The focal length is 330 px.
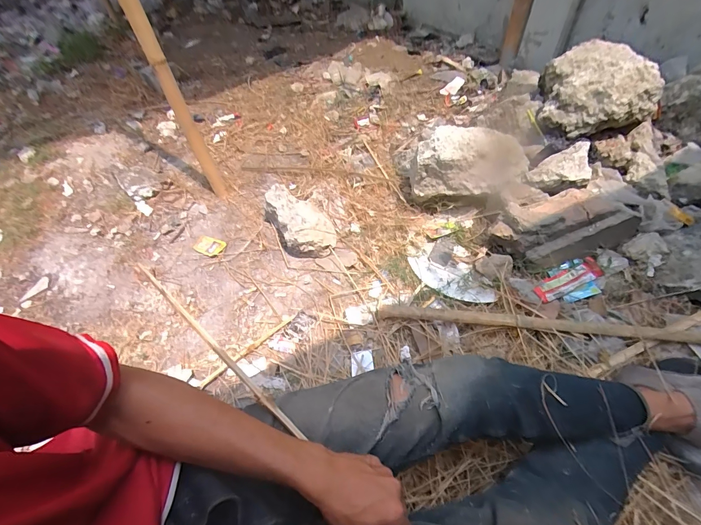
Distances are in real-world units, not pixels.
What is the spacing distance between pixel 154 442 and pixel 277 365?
49.2 centimetres

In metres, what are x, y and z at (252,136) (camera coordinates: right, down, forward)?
(-0.430, -0.552, 1.489)

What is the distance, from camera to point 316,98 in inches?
62.53

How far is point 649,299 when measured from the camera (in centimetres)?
82.3

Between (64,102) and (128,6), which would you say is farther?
(64,102)

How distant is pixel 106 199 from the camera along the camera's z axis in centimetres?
128.2

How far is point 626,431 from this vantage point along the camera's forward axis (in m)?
0.541

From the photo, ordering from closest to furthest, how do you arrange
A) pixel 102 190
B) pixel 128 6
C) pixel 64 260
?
pixel 128 6 → pixel 64 260 → pixel 102 190

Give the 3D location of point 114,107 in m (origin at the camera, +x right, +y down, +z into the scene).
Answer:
(-1.094, -0.718, 1.585)

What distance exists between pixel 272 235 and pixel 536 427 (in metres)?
0.907

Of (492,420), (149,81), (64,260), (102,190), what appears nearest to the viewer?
(492,420)

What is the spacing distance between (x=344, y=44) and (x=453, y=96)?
33.55 inches

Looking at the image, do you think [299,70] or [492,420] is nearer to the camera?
[492,420]

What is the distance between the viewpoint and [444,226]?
3.557ft

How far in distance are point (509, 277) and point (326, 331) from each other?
51.2 centimetres

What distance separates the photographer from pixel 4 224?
120.7cm

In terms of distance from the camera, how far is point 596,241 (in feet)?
2.822

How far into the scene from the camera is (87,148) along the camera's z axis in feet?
4.681

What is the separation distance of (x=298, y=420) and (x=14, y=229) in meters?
1.361

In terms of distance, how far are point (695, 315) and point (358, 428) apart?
85.1 centimetres

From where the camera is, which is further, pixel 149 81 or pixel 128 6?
pixel 149 81

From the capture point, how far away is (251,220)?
1195 millimetres

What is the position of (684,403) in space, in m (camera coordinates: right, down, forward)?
(0.562, 0.238, 0.551)
